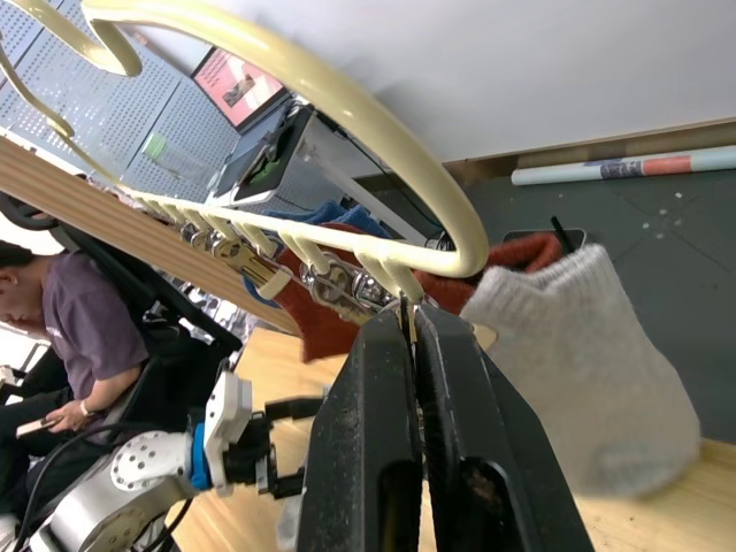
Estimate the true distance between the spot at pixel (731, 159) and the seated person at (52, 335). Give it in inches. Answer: 65.4 in.
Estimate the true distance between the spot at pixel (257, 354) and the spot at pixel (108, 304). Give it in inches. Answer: 27.0 in.
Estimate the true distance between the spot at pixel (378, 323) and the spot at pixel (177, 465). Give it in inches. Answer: 14.7 in.
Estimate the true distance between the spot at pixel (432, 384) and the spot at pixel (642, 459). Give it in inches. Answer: 9.9 in.
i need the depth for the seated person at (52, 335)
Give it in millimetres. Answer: 1171 mm.
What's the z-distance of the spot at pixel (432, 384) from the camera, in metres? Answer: 0.073 m.
